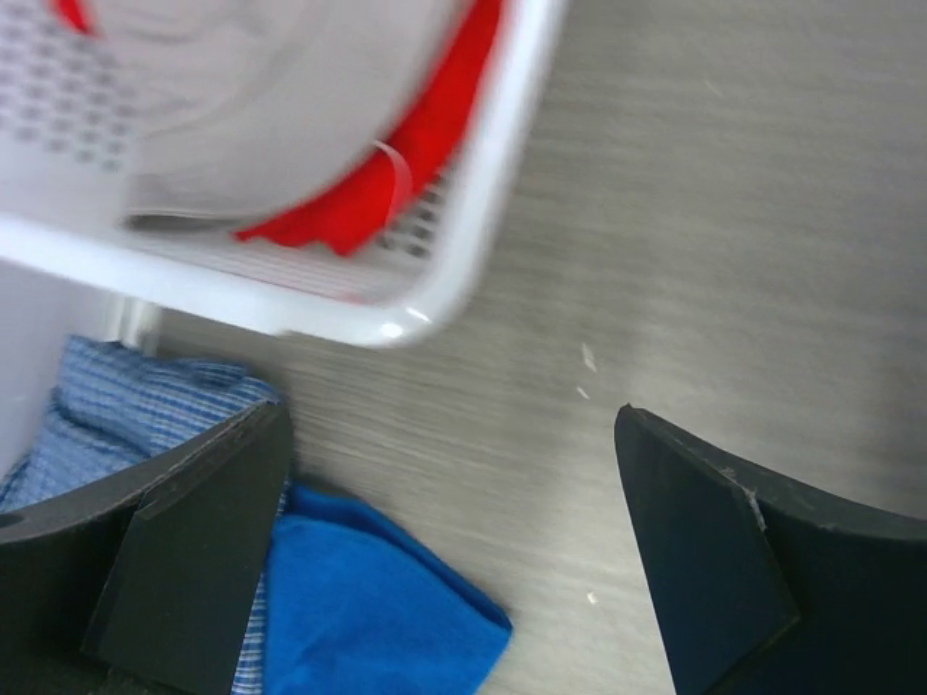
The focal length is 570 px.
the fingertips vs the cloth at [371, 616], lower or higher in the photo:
Higher
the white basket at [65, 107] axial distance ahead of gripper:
20.1 cm
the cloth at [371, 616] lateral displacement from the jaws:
4.3 cm to the left
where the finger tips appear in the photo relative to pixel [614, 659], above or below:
Above
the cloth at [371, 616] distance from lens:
28.3 cm
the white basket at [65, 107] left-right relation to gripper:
Left
